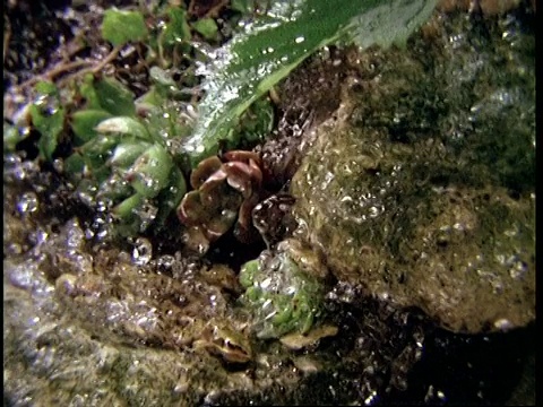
**What's the physical length of the green leaf seen at (48,118)? Round it. Say it as you would aloud.**
Five centimetres.

**The algae covered rock seen at (433,176) — how wide is it in reality? Round it. Say it as you would aloud.**
Fourteen centimetres.

**How wide is the green leaf seen at (48,118), for grasping purposes? Round it. Say it as you would aloud.**
Two centimetres.

**Does the width of the clump of vegetation seen at (281,293) exceed 8 centimetres?**
No.

**Depth reading at the frog seen at (225,343)? Round it. Say it as you would aloud.**
Forty-four centimetres.

